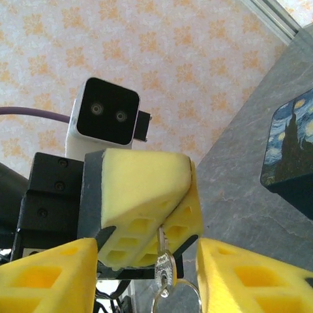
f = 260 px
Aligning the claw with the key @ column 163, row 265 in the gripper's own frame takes 6mm right and 8mm down.
